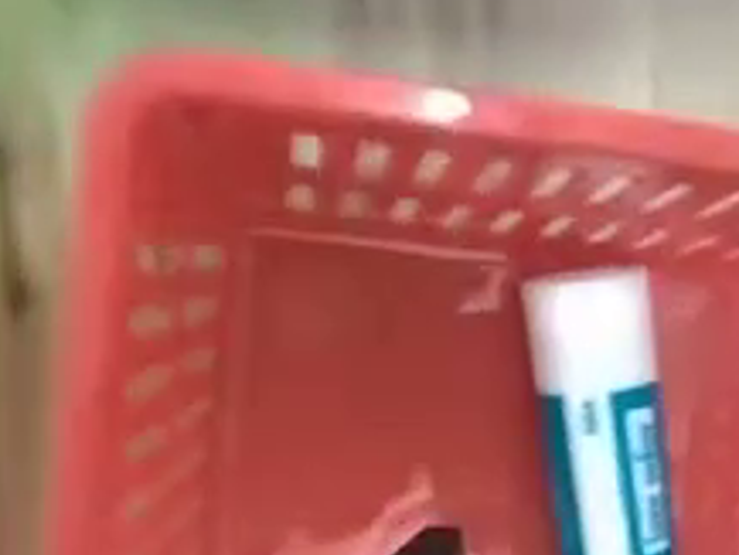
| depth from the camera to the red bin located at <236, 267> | 0.160 meters |
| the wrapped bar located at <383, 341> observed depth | not visible |
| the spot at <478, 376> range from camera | 0.167 meters |
